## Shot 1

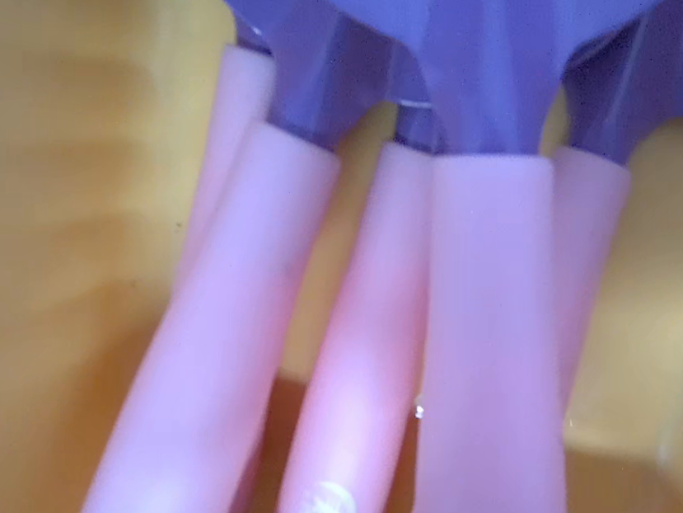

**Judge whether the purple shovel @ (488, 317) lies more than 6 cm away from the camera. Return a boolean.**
true

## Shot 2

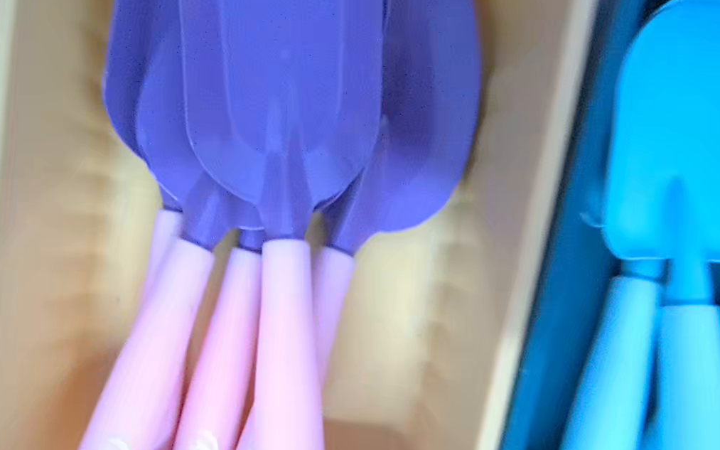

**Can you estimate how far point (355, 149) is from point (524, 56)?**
5.8 cm

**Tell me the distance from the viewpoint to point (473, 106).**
18.7 cm

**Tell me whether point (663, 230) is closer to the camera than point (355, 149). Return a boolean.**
false

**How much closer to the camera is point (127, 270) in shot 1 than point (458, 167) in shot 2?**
4.2 cm

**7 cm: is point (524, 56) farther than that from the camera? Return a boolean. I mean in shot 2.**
true

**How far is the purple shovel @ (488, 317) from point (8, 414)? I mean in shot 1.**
10.1 cm

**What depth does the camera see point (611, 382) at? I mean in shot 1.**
12.8 cm

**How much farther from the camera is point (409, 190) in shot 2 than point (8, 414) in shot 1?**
5.6 cm

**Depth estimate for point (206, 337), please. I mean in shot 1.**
11.1 cm

